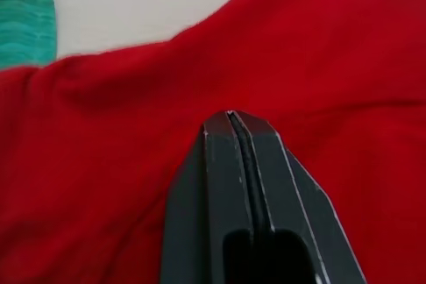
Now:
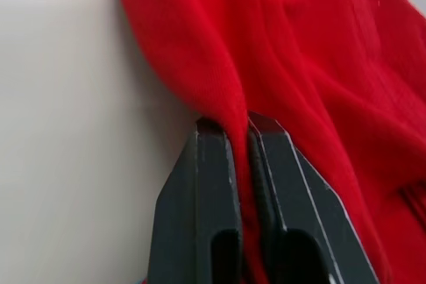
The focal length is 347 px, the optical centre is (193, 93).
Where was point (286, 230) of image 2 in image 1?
on the gripper
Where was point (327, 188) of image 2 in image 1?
on the gripper
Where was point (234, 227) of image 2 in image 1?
on the gripper
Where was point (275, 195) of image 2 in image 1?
on the gripper
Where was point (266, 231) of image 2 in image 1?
on the gripper
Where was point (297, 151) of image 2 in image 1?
on the gripper
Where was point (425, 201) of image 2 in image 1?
out of view
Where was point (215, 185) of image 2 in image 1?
on the gripper
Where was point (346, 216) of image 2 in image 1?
on the gripper
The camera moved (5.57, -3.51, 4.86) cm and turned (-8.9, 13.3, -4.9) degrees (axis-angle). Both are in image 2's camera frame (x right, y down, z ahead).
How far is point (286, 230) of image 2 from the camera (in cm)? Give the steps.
Match in image 1: it moves with the camera, so can't triangulate
Estimated depth ≈ 5.8 cm
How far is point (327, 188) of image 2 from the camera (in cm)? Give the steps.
Match in image 1: it moves with the camera, so can't triangulate
Estimated depth ≈ 6.4 cm
